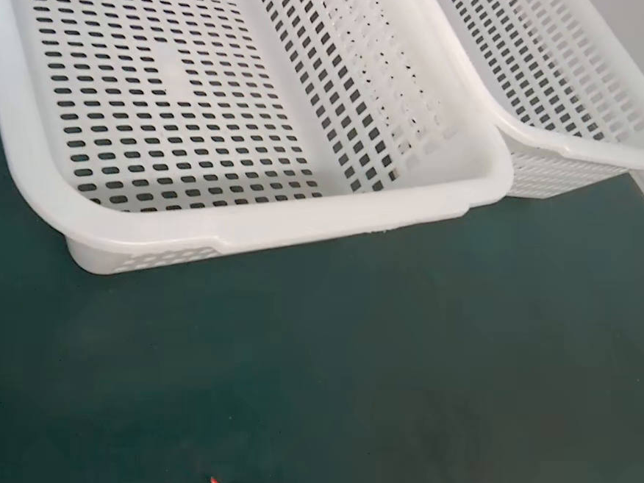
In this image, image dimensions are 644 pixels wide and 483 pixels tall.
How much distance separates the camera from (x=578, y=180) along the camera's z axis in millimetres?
459

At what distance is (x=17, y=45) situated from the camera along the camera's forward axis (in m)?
0.159

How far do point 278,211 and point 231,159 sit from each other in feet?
0.485

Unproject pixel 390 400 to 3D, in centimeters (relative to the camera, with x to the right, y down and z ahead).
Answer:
(3.9, 9.0, 31.2)

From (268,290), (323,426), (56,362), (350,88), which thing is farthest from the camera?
(350,88)

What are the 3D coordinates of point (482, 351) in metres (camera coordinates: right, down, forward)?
(0.109, 0.073, 0.378)

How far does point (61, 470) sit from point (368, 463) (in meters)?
0.163

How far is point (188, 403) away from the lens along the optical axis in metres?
0.240

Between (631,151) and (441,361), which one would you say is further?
(631,151)

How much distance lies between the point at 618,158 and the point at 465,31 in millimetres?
283

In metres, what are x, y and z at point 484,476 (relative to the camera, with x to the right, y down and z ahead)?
(0.095, 0.134, 0.324)

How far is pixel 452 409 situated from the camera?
335 millimetres

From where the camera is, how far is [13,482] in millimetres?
183

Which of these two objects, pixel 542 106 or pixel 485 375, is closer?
pixel 485 375

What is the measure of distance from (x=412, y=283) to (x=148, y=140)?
20.6 cm

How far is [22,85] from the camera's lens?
0.501ft

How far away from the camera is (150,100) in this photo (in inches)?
12.32

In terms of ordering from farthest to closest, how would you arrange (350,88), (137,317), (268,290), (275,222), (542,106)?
(542,106)
(350,88)
(268,290)
(137,317)
(275,222)

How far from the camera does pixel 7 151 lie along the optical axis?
138mm

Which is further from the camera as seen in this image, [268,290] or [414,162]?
[414,162]

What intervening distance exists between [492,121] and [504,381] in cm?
17.1

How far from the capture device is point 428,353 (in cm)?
34.8

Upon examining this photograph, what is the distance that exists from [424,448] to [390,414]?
0.028m
